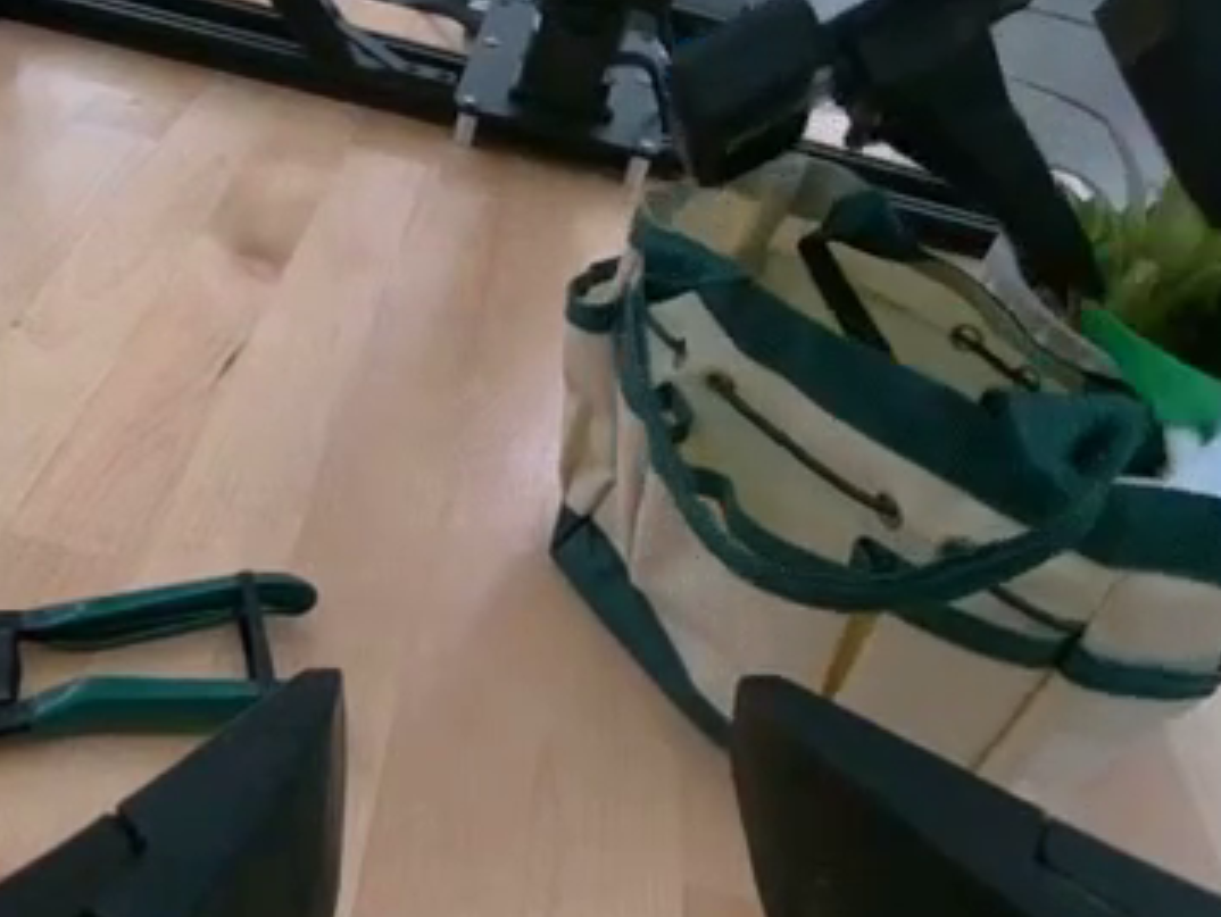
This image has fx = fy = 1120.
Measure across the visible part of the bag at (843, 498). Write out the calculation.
True size ≈ 19.9 cm
Edges: (570, 302), (1155, 722)
Size in the image = √((1155 − 570)² + (722 − 302)²) = 720 px
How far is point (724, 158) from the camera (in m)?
0.290
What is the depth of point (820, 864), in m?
0.087
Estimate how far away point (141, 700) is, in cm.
31.4
